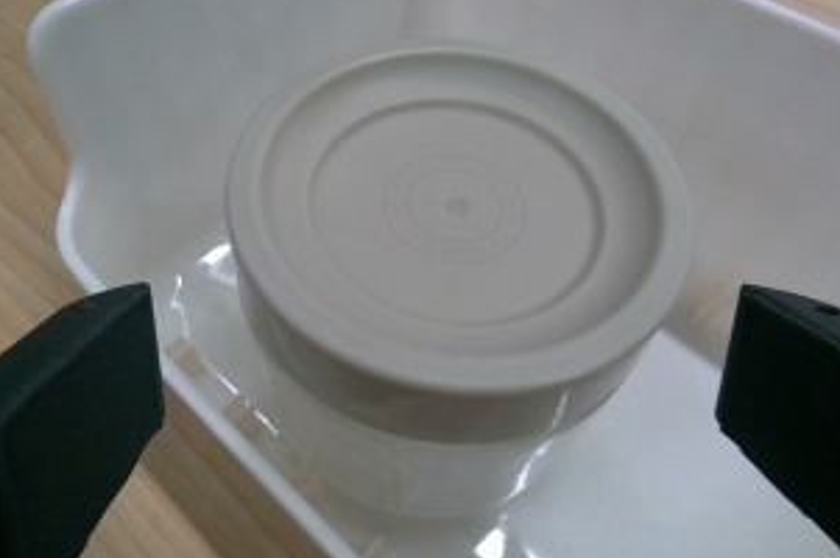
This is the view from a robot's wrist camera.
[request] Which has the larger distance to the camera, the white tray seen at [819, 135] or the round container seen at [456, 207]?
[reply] white tray
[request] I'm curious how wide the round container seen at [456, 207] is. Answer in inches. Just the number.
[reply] 2.9
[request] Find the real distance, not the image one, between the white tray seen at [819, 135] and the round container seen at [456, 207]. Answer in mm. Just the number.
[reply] 97
